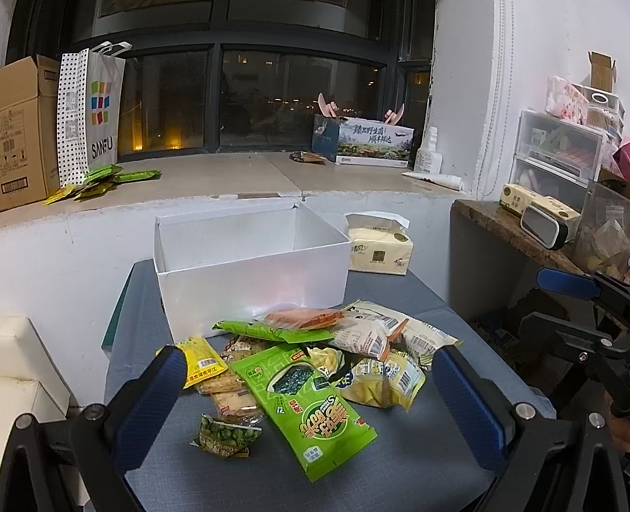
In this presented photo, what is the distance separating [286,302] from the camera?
17.49 inches

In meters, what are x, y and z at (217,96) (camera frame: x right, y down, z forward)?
(-0.349, -0.577, 0.922)

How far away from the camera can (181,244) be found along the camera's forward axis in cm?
52.3

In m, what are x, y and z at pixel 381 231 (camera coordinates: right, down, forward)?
(0.133, -0.050, 0.589)

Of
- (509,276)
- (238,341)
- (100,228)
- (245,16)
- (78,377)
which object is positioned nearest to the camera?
(238,341)

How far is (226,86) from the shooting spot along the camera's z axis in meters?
0.933

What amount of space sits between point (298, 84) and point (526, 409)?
1194 millimetres

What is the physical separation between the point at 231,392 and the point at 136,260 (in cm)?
41.9

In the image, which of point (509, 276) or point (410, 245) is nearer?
point (410, 245)

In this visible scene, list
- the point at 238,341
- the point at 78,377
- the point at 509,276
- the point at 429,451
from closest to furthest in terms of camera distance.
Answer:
the point at 429,451, the point at 238,341, the point at 78,377, the point at 509,276

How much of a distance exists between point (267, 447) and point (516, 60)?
110.4 centimetres

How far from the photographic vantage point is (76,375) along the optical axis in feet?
2.058

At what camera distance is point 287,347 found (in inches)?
12.47

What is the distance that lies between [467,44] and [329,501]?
1142 mm

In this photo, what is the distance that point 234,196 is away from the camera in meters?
0.590

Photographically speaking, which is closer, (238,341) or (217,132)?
(238,341)

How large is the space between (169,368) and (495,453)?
0.358 ft

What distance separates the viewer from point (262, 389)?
0.880ft

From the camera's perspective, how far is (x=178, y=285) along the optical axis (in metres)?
0.344

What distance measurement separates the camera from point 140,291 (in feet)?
1.568

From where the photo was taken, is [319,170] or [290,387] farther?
[319,170]

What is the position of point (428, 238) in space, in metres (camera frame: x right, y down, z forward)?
(0.335, -0.053, 0.833)

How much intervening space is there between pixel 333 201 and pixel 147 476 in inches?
24.43
